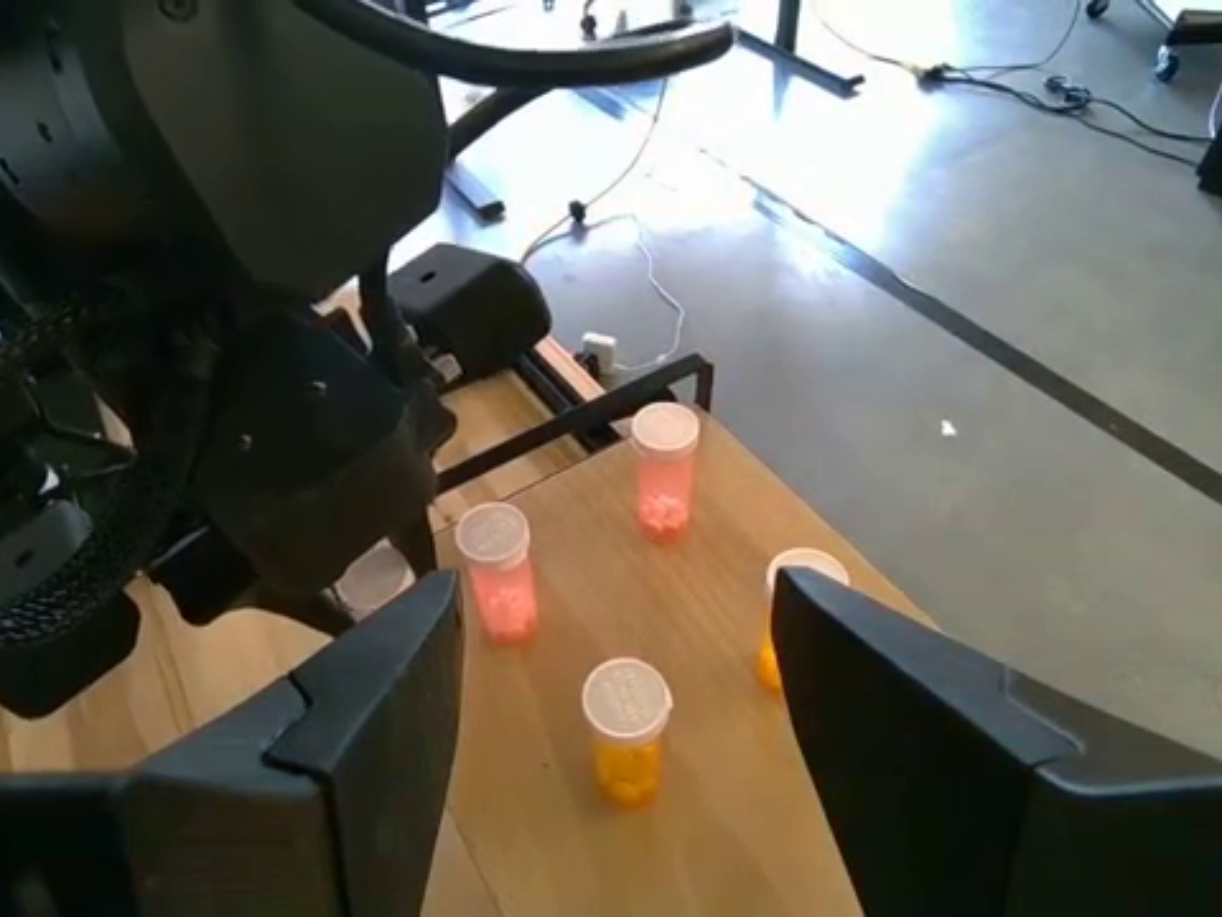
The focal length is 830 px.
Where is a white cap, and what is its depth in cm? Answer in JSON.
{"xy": [625, 689], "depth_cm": 25.2}
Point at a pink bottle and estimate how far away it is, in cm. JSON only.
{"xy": [665, 424], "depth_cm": 32.6}
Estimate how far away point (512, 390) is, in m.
0.652
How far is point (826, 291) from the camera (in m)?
2.018
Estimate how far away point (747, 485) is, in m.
0.380
